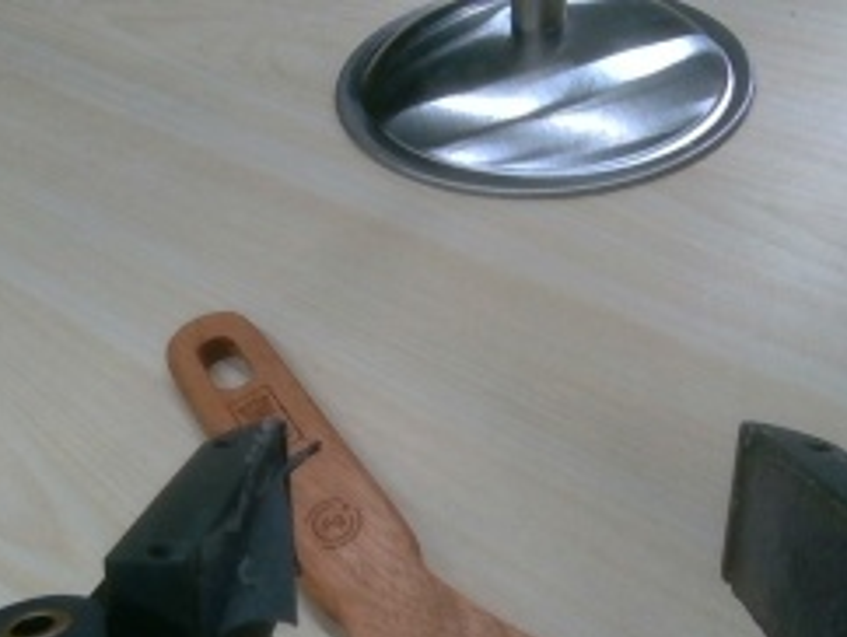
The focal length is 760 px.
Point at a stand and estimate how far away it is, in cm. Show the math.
Location: (551, 89)
Edges: (337, 99), (750, 99)
Apparent size = 750 - 337 = 413 px
True size ~ 14.2 cm
Depth = focal length * true size / apparent size = 760 * 14.2 / 413 = 26.1 cm
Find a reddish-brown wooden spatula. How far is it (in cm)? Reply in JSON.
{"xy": [400, 593], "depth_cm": 14.3}
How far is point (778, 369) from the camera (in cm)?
18.3
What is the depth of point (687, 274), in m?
0.206
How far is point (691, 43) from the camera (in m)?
0.272
